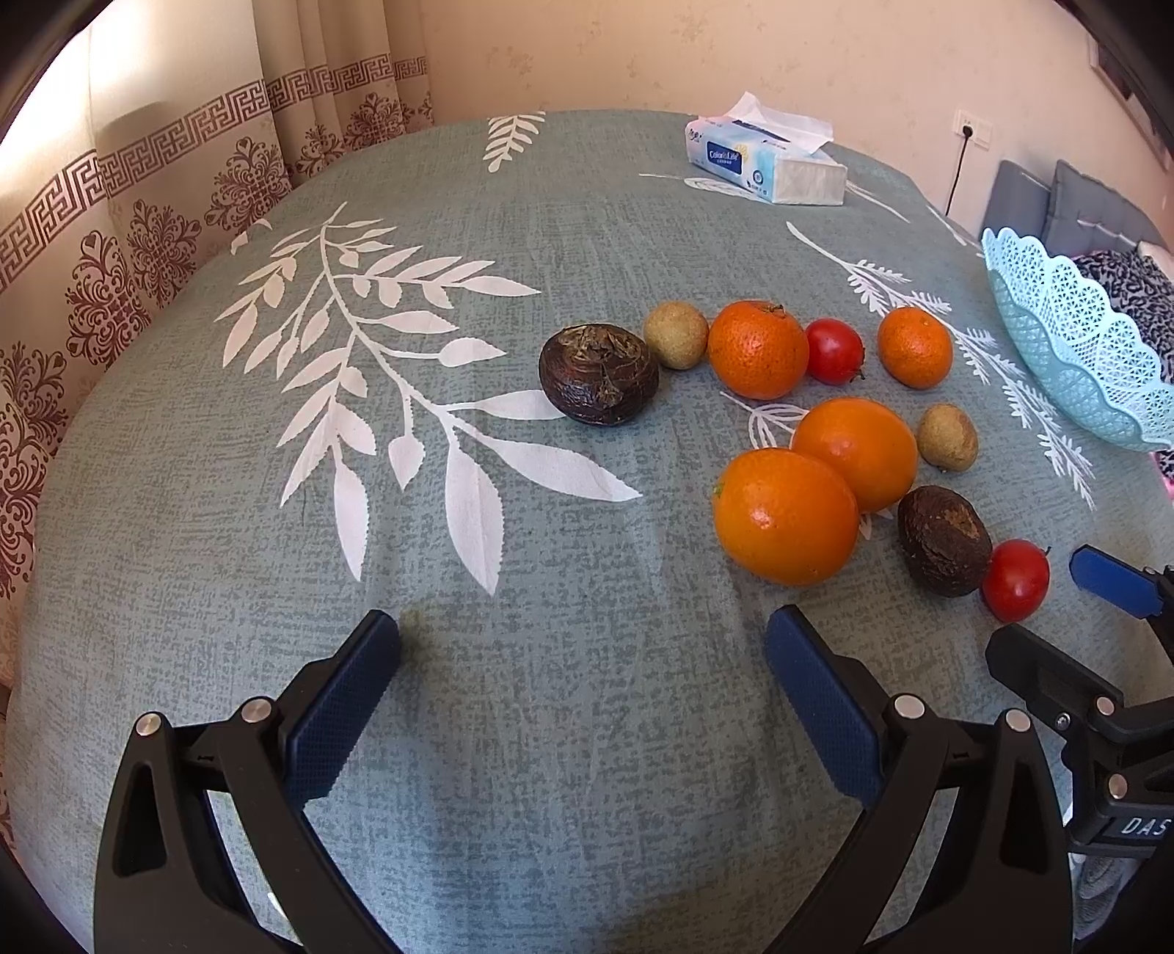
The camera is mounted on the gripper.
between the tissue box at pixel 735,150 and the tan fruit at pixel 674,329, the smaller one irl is the tan fruit.
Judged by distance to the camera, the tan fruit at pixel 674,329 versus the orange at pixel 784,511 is farther.
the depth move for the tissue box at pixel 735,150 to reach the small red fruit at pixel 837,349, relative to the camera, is closer
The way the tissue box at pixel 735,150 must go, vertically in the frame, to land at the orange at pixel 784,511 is down.
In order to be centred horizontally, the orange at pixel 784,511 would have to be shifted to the left.
